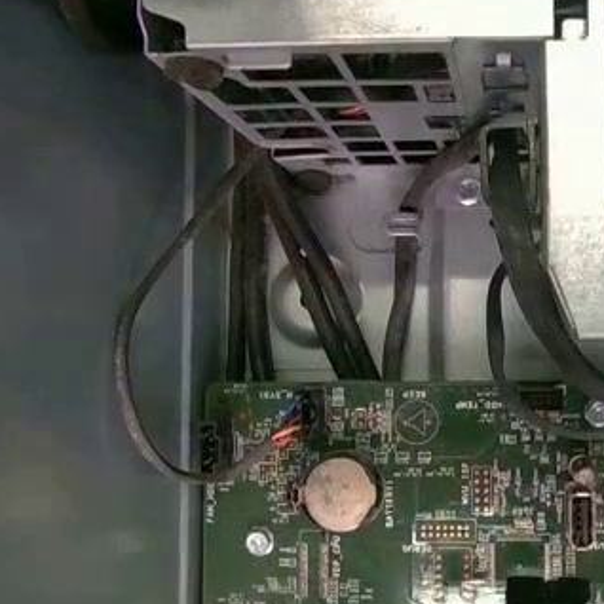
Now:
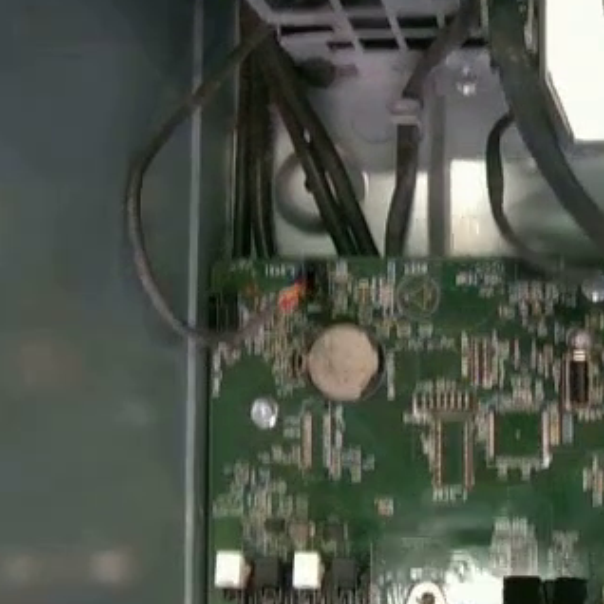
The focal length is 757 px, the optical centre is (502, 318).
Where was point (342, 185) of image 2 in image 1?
[339, 301]
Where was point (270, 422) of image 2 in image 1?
[266, 551]
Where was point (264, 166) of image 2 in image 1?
[259, 279]
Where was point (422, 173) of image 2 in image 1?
[421, 285]
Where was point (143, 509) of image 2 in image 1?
out of view
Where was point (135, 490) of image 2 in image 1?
out of view
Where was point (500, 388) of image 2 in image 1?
[501, 517]
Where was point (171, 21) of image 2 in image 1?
[162, 148]
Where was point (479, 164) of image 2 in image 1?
[480, 286]
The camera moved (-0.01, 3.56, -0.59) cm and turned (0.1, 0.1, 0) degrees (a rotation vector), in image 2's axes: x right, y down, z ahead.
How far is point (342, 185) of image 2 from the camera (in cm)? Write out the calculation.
In image 1: (339, 301)
Lens distortion: small
Corrected for the turn = (339, 301) rotated by (-0.1, -0.1, 0) degrees = (338, 302)
Disparity in y = 302 - 185 = 117 px
Pixels from centre = 302 - 318 = -16 px
Depth = (focal length * move down - pixels from centre * move ahead) / disparity = (757 * 3.56 - (-16) * (-0.59)) / 117 = (2694.92 - 9.44) / 117 = 2685.48 / 117 = 23.0 cm
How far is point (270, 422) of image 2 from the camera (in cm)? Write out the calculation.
In image 1: (266, 551)
Lens distortion: small
Corrected for the turn = (266, 551) rotated by (-0.1, -0.1, 0) degrees = (264, 553)
Disparity in y = 553 - 422 = 131 px
Pixels from centre = 553 - 318 = 235 px
Depth = (focal length * move down - pixels from centre * move ahead) / disparity = (757 * 3.56 - 235 * (-0.59)) / 131 = (2694.92 - (-138.65)) / 131 = 2833.57 / 131 = 21.6 cm
